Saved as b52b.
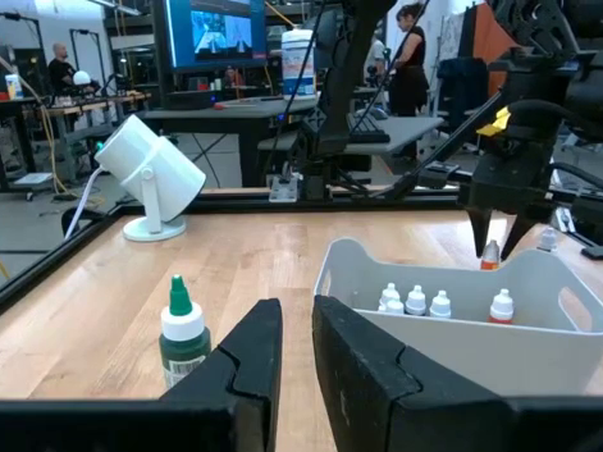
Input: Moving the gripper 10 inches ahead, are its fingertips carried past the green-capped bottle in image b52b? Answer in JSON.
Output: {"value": true}
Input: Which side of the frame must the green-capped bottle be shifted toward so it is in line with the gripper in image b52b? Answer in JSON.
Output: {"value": "right"}
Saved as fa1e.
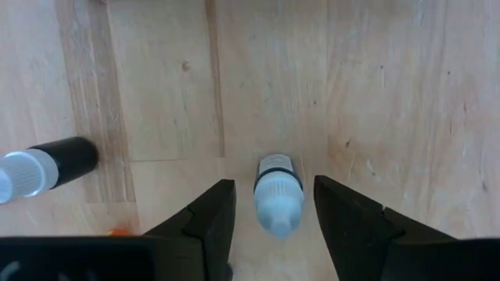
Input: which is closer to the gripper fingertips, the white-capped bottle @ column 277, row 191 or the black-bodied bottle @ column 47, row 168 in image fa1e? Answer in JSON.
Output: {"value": "white-capped bottle"}
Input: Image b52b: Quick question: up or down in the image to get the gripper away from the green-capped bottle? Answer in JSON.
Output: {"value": "up"}
